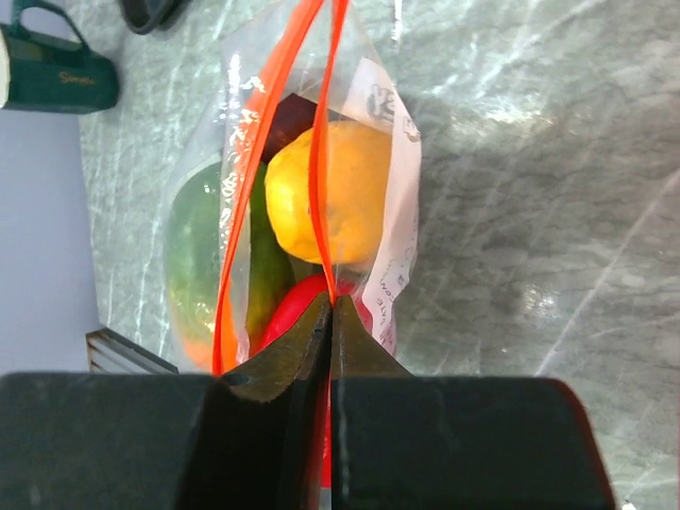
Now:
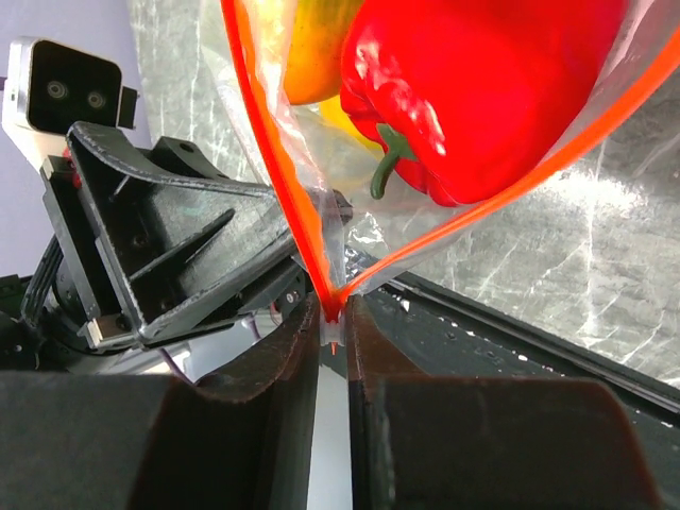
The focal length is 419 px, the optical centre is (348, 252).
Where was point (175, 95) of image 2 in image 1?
[127, 272]
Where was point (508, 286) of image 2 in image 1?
hidden
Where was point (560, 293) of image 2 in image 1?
hidden
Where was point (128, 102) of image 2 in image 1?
moved
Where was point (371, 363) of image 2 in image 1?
on the gripper
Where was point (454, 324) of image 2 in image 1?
out of view
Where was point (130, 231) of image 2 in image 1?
moved
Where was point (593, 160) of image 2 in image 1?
hidden
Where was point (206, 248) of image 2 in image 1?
out of view
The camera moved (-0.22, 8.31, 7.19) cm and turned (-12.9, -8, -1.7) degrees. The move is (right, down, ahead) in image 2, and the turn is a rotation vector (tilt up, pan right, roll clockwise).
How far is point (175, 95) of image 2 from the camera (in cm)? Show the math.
Same point in image 1: (127, 272)
Lens distortion: small
With the camera's turn undone = (127, 272) rotated by (12.9, 8, 1.7) degrees = (195, 173)
Shift in y = 173 - 95 = 78 px
Pixels from centre = 173 - 252 = -79 px
Depth = (focal length * move down - pixels from centre * move ahead) / shift = (419 * 8.31 - (-79) * 7.19) / 78 = (3481.89 - (-568.01)) / 78 = 4049.9 / 78 = 51.9 cm
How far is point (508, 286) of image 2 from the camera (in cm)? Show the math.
Same point in image 1: hidden, so can't triangulate
Estimated depth ≈ 26.7 cm
